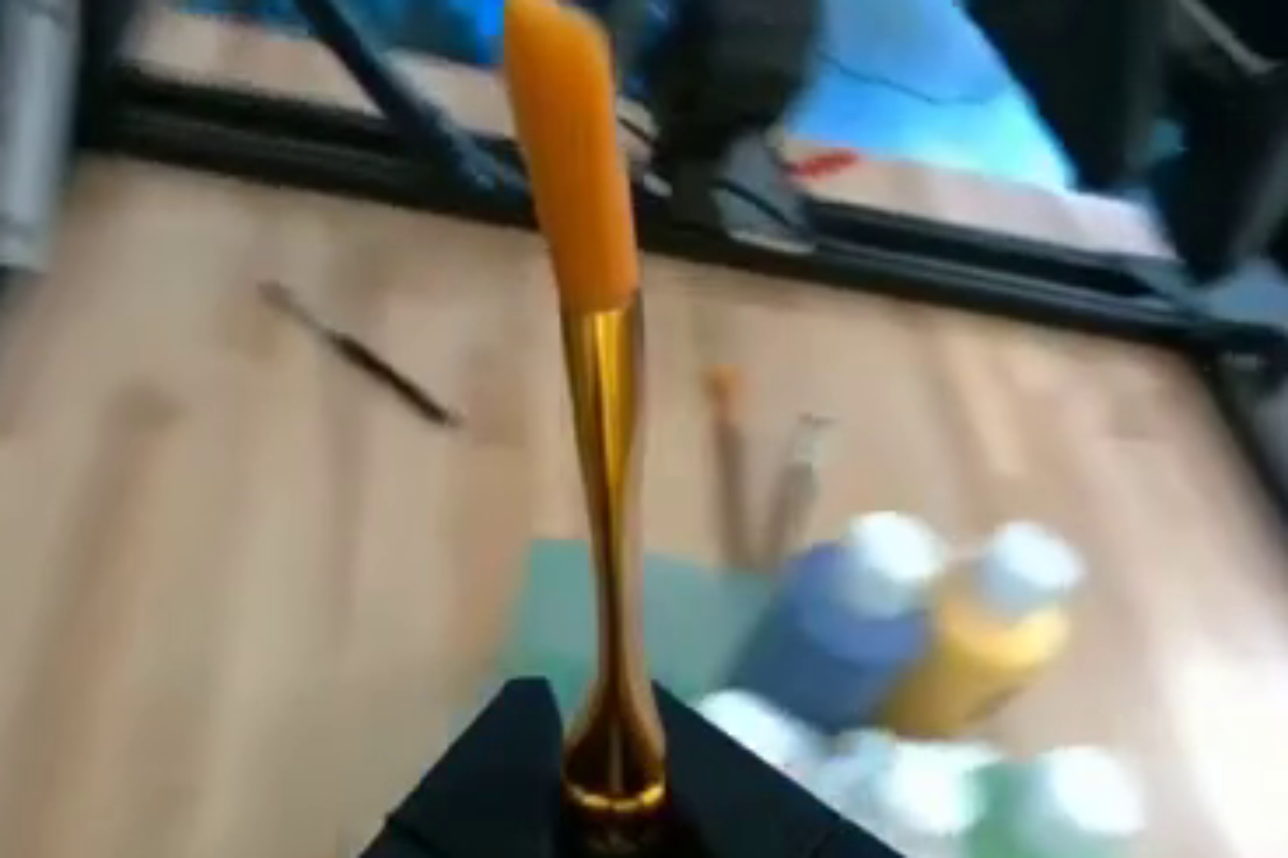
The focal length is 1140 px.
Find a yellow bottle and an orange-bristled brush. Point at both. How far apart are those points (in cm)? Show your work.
Yellow bottle: pixel (999, 611), depth ≈ 36.6 cm
Orange-bristled brush: pixel (600, 733), depth ≈ 8.7 cm
Offset across the image ≈ 15.4 cm
Depth offset = 36.6 − 8.7 = 27.9 cm
Total distance = √(offset across the image² + depth offset²) = √(15.4² + 27.9²) = 31.9 cm
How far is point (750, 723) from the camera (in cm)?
29.8
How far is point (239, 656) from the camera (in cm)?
47.3
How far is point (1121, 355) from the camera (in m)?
0.747
